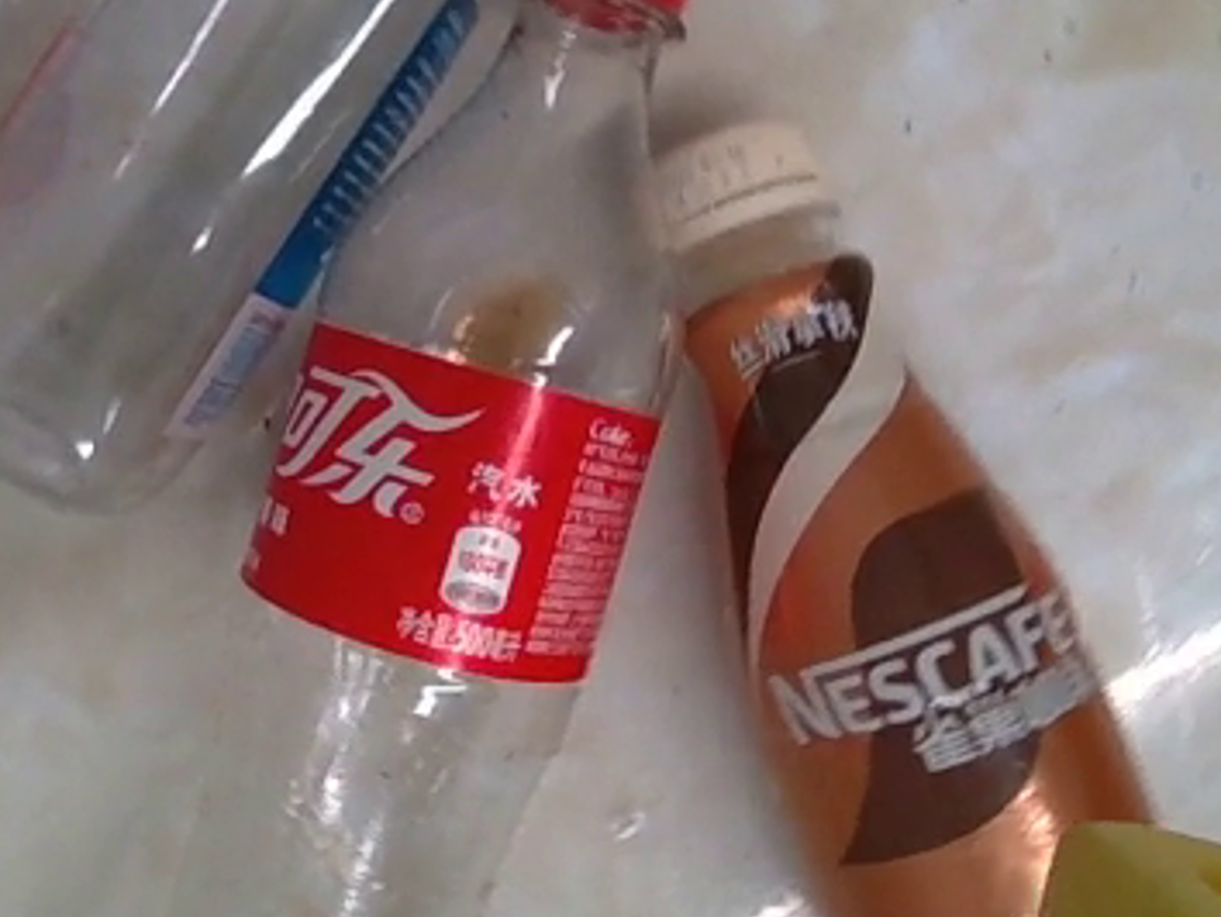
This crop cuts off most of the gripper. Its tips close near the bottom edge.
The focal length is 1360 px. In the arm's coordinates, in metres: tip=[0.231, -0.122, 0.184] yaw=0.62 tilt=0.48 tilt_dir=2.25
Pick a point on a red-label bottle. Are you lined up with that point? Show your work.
Red-label bottle: at (439, 536)
Spot straight below the gripper: (519, 631)
Offset right in the picture: about -0.013 m
Offset up in the picture: about 0.015 m
Picture right, in the arm's axes = (cos(yaw), sin(yaw)) = (cos(0.62), sin(0.62)) = (0.814, 0.581)
Picture up, in the arm's axes = (-sin(yaw), cos(yaw)) = (-0.581, 0.814)
Move = offset right * picture right + offset up * picture up = -0.013 * (0.814, 0.581) + 0.015 * (-0.581, 0.814) = (-0.019, 0.005) m
Target = tip + move = (0.231, -0.122) + (-0.019, 0.005) = (0.212, -0.117) m
Length of the move = sqrt((-0.019)^2 + 0.005^2) = 0.01965 m
Lined up (within 0.02 m)? 0.01965 < 0.02, so yes
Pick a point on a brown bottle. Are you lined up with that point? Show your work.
Brown bottle: at (905, 708)
Spot straight below the gripper: (519, 631)
Offset right in the picture: about 0.059 m
Offset up in the picture: about -0.012 m
Picture right, in the arm's axes = (cos(yaw), sin(yaw)) = (cos(0.62), sin(0.62)) = (0.814, 0.581)
Picture up, in the arm's axes = (-sin(yaw), cos(yaw)) = (-0.581, 0.814)
Move = offset right * picture right + offset up * picture up = 0.059 * (0.814, 0.581) + (-0.012) * (-0.581, 0.814) = (0.055, 0.025) m
Target = tip + move = (0.231, -0.122) + (0.055, 0.025) = (0.286, -0.097) m
Length of the move = sqrt(0.055^2 + 0.025^2) = 0.060 m
Lined up (within 0.02 m)? 0.060 >= 0.02, so no
